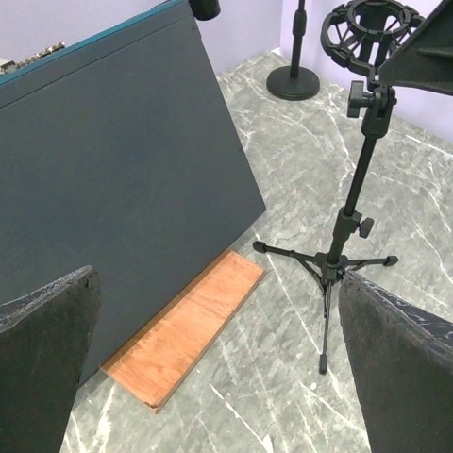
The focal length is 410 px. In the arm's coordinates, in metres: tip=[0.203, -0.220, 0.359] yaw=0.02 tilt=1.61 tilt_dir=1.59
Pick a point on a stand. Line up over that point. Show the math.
Stand: pixel (351, 227)
Going straight down, the gripper lands: below the image
Gap right in the image ≈ 0.131 m
Gap up in the image ≈ 0.205 m
Image right, in the arm's axes = (cos(yaw), sin(yaw)) = (cos(0.02), sin(0.02)) = (1.000, 0.020)
Image up, in the arm's axes = (-sin(yaw), cos(yaw)) = (-0.020, 1.000)
Move = gap right × image right + gap up × image up = 0.131 × (1.000, 0.020) + 0.205 × (-0.020, 1.000) = (0.127, 0.208) m
Target = tip + move = (0.203, -0.220) + (0.127, 0.208) = (0.330, -0.012) m
Length of the move = √(0.127² + 0.208²) = 0.244 m
Lined up before the move (within 0.02 m)? 0.244 ≥ 0.02, so no
